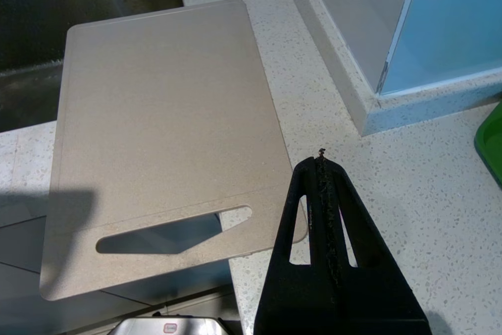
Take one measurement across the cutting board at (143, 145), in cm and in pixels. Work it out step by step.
Real size ~ 26.3 cm
Opposite edges: (52, 165), (277, 117)
Size in the image = sqrt((277 - 52)**2 + (165 - 117)**2) = 230 px
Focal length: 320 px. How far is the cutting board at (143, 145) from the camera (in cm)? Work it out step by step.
Distance = focal length * real size / size in the image = 320 * 26.3 / 230 = 36.6 cm
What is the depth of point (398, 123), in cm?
36.7
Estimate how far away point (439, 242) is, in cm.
31.3
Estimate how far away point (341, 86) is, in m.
0.387
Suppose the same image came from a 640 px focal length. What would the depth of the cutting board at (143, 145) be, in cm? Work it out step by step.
Distance = focal length * real size / size in the image = 640 * 26.3 / 230 = 73.2 cm
